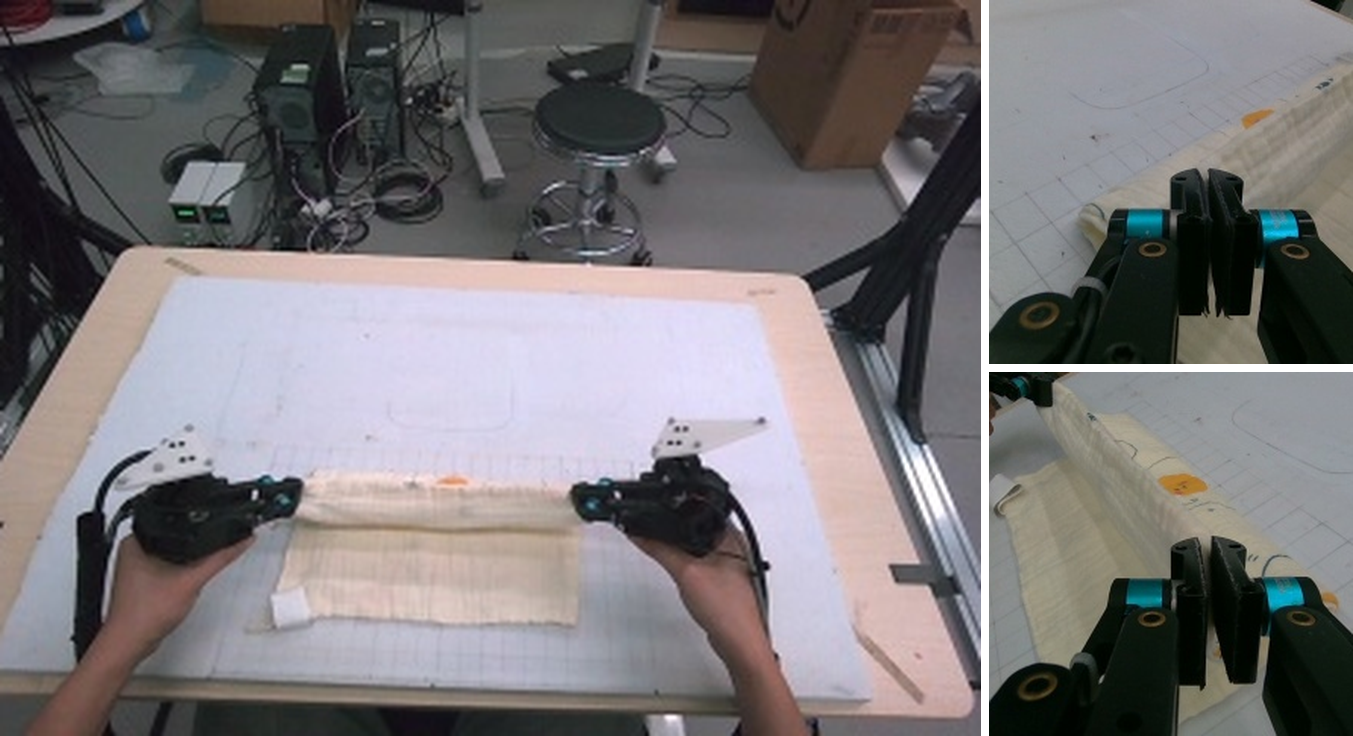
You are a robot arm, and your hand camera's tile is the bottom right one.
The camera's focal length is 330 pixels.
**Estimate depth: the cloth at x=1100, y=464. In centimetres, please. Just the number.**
23

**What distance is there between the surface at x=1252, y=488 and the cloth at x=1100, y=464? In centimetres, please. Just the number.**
11

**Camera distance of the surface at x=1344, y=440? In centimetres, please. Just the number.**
24

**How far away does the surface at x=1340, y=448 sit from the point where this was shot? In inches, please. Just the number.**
9

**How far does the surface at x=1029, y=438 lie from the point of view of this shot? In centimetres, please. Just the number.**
42

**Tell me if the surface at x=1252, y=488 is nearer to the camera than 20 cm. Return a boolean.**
False

